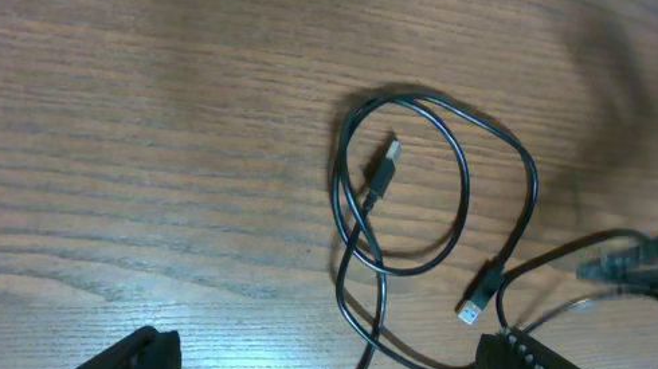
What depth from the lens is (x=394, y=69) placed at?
10.46 inches

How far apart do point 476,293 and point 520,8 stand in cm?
18.9

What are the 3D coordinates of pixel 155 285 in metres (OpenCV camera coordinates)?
(-0.096, 0.055, 0.238)

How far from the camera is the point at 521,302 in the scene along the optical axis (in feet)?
0.99

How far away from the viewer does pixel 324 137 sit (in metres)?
0.26

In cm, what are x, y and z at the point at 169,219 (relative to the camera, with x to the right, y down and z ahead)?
(-8.7, 1.9, 23.8)

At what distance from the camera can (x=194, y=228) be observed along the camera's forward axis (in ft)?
0.79

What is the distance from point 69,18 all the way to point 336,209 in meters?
0.17

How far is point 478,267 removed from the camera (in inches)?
11.46

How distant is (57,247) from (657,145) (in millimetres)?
405

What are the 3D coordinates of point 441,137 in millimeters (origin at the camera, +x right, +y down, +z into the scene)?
(71, -30, 277)

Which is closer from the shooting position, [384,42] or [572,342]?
[384,42]

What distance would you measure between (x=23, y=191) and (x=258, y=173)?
118 millimetres

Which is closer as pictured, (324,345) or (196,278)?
(196,278)

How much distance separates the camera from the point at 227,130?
243mm

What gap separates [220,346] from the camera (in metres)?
0.25

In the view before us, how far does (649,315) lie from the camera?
33.5 centimetres

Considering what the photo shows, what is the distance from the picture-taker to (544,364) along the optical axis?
75mm

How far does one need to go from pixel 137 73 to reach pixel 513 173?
23.9cm

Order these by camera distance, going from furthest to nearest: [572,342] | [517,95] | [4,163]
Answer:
[572,342] → [517,95] → [4,163]

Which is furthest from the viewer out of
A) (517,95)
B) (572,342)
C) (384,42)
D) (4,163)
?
(572,342)

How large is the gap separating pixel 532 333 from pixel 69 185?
310 millimetres

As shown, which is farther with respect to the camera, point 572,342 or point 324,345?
point 572,342
